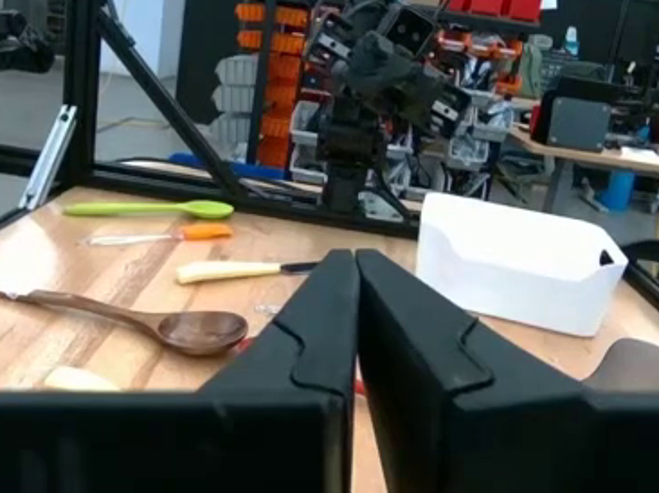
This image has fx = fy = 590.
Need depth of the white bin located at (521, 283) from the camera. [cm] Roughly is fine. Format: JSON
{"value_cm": 56}

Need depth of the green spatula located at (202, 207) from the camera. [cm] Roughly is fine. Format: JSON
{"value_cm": 74}

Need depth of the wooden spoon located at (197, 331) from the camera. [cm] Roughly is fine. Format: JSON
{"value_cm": 45}

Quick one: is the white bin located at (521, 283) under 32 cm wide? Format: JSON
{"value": true}

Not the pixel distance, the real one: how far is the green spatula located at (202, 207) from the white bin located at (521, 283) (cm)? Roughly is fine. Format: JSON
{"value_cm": 38}

